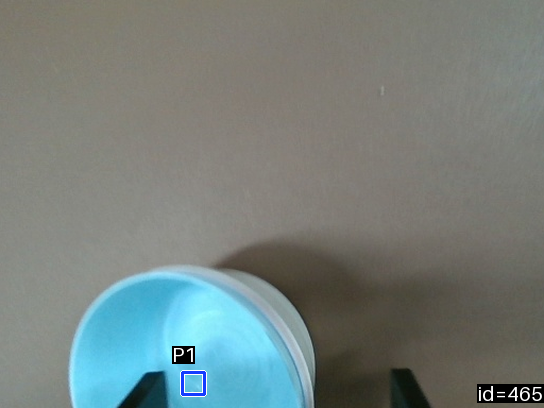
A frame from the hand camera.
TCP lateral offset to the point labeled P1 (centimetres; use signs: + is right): -4.8
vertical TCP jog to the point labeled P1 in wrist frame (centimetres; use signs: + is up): -2.5
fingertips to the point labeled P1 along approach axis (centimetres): 4.8
